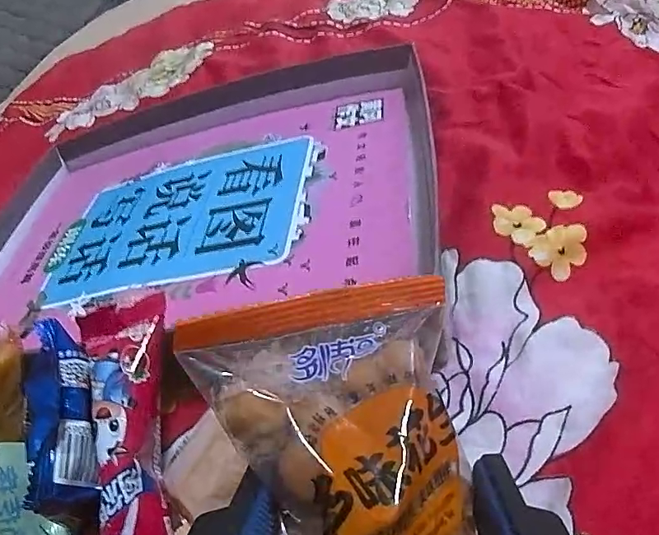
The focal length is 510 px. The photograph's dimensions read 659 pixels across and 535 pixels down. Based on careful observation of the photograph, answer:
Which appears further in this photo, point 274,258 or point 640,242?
point 274,258

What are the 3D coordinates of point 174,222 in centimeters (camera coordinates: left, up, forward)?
(8.7, 2.7, 27.6)

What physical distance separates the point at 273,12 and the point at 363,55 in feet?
0.877

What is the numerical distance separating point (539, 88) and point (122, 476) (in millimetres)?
292

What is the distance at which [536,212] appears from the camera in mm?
208

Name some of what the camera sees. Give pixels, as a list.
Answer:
- clear orange-trimmed peanut bag (353, 453)

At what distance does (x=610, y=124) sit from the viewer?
0.776 ft

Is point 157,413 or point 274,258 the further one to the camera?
point 274,258

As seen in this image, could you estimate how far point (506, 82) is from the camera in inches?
11.14

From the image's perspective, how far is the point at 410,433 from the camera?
0.322ft

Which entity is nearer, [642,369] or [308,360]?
[308,360]

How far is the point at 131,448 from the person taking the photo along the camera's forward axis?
0.461ft

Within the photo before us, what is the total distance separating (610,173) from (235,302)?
185 mm

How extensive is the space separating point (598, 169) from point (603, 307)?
0.090 metres

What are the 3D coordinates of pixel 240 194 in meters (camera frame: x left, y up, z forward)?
(0.049, 0.041, 0.277)

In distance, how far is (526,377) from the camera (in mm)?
151

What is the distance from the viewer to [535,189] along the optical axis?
0.719 ft

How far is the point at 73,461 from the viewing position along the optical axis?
0.446 feet
